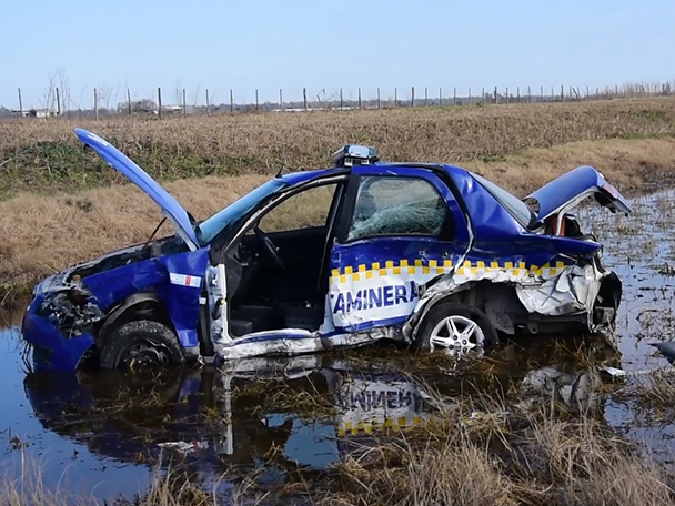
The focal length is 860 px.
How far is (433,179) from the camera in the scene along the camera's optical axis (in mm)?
7018

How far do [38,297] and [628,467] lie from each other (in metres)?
4.68

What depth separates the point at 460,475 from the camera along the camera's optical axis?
413 cm

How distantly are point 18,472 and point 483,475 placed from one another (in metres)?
2.72

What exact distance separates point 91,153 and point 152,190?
47.6ft

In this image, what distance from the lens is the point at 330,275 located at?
6.73 meters

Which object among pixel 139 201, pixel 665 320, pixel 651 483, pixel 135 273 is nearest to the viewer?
pixel 651 483

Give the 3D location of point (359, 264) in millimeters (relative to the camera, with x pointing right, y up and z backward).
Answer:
(169, -91, -6752)

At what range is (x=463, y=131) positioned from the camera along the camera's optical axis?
1275 inches

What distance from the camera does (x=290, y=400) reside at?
616 cm

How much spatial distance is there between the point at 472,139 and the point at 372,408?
24704 mm

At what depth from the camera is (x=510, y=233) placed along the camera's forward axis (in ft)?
22.7

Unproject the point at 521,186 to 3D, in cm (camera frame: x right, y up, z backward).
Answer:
(393, 141, -1850)

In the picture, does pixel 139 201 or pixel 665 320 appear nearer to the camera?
pixel 665 320

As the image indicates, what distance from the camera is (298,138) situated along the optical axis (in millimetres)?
26170

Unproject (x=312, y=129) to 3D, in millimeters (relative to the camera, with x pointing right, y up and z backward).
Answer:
(-857, 4244, -29563)

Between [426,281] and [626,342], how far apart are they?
2.00 m

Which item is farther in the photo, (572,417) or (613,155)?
(613,155)

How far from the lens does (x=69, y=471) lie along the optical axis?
5.05 metres

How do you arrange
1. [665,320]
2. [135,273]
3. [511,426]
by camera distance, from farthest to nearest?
[665,320] → [135,273] → [511,426]

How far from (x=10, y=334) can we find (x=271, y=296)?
2.72m

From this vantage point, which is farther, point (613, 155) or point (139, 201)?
point (613, 155)

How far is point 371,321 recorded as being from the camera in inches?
268
